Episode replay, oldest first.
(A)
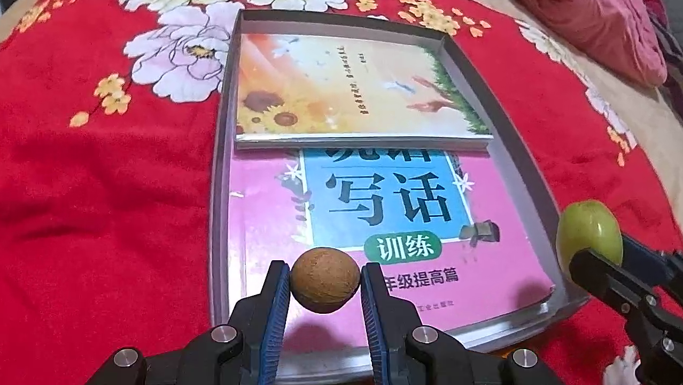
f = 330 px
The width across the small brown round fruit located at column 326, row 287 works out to 2.5 cm.
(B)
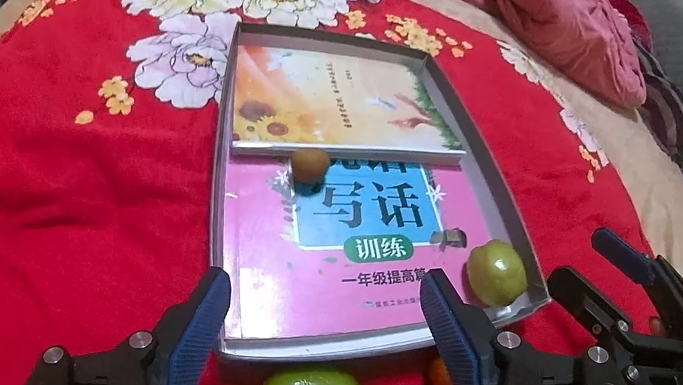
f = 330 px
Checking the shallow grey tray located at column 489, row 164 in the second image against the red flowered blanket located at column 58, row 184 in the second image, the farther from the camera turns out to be the shallow grey tray.
